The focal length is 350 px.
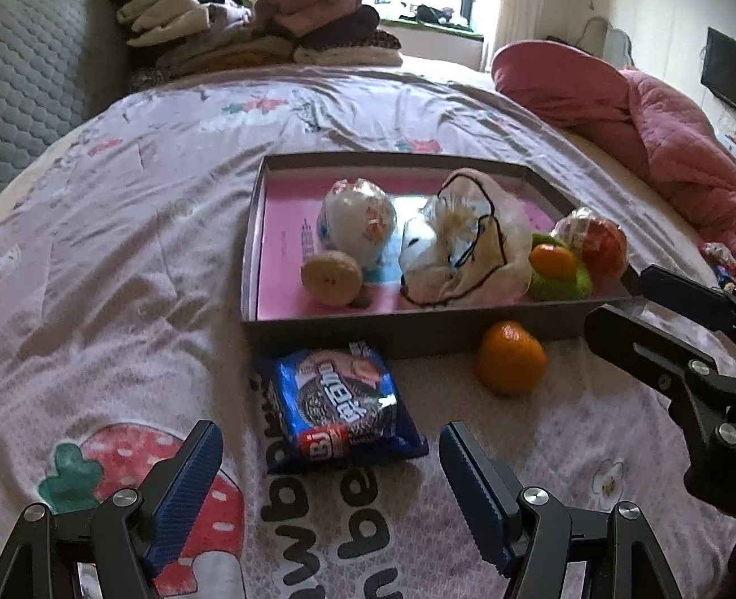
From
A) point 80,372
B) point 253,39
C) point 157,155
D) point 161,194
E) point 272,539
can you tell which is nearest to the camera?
point 272,539

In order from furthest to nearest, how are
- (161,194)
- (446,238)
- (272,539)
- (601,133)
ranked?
1. (601,133)
2. (161,194)
3. (446,238)
4. (272,539)

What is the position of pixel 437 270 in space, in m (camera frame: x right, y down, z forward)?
(0.042, -0.018, 0.207)

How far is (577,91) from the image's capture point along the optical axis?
656mm

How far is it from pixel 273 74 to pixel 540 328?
82.3 cm

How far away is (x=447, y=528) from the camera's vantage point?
0.127 meters

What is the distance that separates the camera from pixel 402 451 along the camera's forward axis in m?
0.141

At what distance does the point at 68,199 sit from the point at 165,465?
1.373ft

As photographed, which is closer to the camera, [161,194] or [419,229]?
[419,229]

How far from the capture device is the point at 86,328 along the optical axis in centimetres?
18.3

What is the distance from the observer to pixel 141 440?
13.3cm

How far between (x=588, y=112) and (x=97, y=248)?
100.1 centimetres

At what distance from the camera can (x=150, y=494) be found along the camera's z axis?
64 millimetres

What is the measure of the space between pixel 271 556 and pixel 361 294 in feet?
0.523

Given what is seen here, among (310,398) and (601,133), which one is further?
(601,133)

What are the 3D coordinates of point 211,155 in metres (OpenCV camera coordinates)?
(-0.185, -0.181, 0.370)

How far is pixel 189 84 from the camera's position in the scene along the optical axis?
2.218 feet

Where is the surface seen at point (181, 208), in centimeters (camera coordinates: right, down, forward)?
(-16.8, -8.7, 28.0)

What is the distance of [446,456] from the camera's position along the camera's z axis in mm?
106

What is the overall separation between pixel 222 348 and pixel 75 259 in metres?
0.185

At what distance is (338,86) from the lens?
0.633m

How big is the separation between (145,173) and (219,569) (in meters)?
0.411
